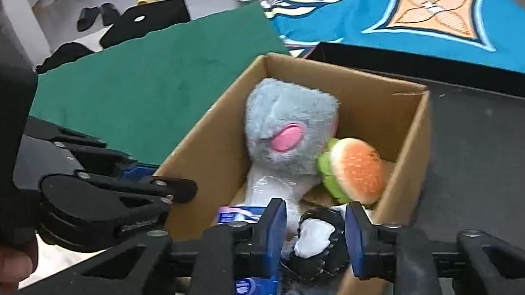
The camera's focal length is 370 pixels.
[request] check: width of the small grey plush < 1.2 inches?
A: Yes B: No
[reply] B
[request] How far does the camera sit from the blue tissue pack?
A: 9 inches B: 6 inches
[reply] A
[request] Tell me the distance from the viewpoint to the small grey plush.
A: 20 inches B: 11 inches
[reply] B
